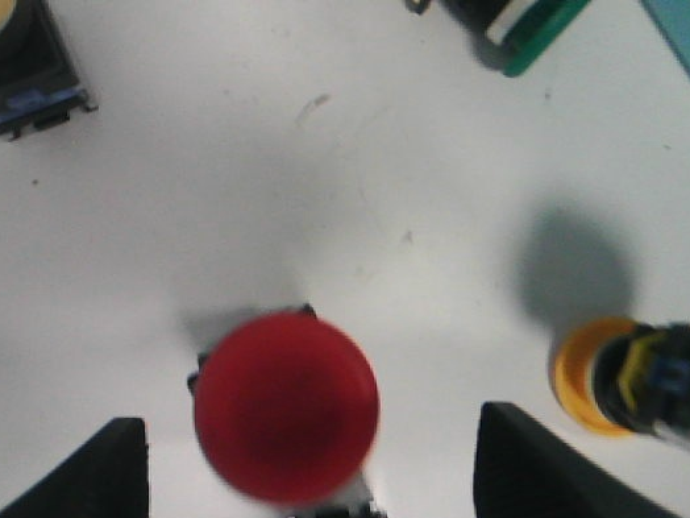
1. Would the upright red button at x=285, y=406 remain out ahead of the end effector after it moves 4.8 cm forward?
no
